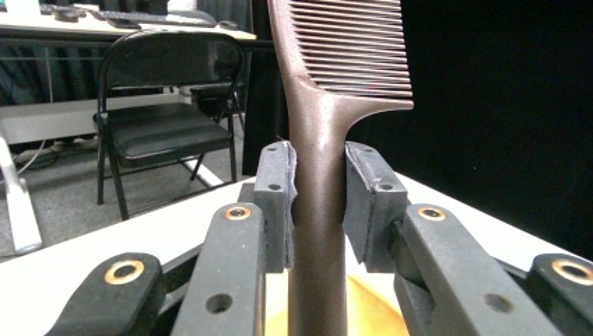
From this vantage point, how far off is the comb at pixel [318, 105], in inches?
4.1 inches

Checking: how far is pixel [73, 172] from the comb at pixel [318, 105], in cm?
176.4 centimeters

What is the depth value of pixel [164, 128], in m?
1.049 meters

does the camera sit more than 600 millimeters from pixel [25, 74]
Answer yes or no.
yes

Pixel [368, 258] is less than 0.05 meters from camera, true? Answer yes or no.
no

